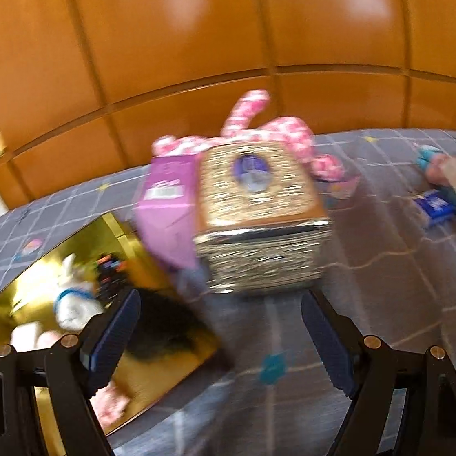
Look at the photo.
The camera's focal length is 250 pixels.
In image coordinates, must the purple carton near (166, 202) move up or down to reach the gold tray near (23, 302)? Answer: down
Should the gold tray near (23, 302) be moved right or left so that it lands in the horizontal middle of the photo? Answer: right
Would you say the ornate metal tissue box near (262, 221) is farther from the viewer than the gold tray near (23, 302), or closer to the viewer? Answer: closer
